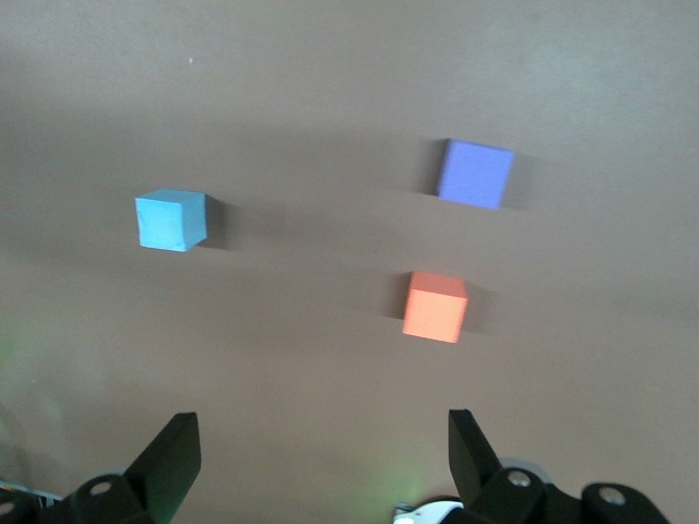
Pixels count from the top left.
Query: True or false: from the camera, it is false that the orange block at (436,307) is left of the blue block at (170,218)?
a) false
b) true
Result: b
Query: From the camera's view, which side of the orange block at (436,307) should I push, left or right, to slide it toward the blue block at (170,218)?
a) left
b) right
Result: b
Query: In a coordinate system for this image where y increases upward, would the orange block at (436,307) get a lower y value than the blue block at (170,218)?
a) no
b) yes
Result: b
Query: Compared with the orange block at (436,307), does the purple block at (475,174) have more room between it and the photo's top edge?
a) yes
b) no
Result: b
